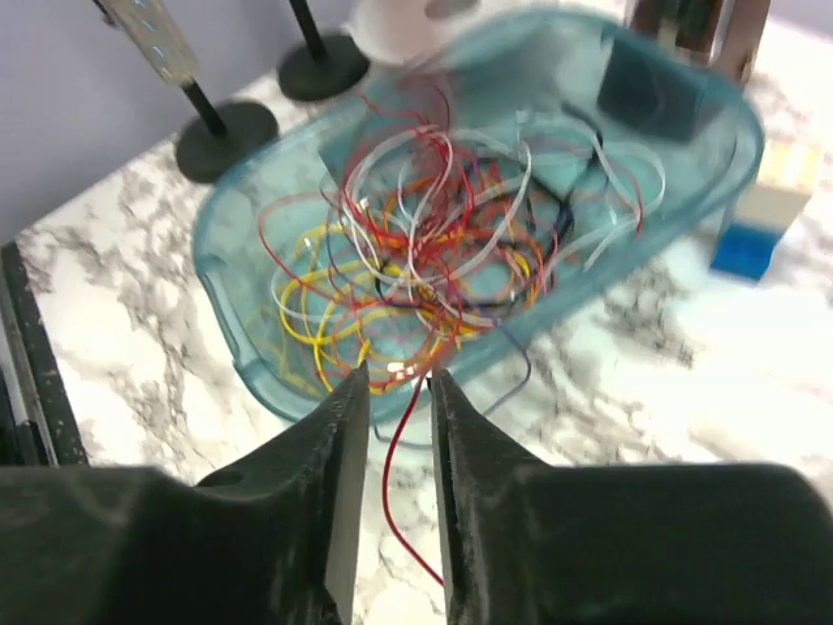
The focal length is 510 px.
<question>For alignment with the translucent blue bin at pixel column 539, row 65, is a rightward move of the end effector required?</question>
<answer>yes</answer>
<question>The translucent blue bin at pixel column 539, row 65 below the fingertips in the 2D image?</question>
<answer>no</answer>
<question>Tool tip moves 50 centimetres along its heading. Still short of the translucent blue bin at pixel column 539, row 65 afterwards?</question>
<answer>no</answer>
